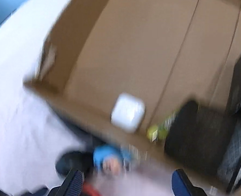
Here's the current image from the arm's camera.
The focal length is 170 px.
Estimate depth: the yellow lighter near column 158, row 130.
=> I'd say 210 millimetres.
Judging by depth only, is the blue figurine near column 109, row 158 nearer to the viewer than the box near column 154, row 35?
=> Yes
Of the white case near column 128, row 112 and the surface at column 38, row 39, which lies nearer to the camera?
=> The white case near column 128, row 112 is closest.
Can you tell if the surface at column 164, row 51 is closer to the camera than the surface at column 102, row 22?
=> Yes
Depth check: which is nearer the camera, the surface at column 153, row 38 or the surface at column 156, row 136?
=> The nearer one is the surface at column 156, row 136.
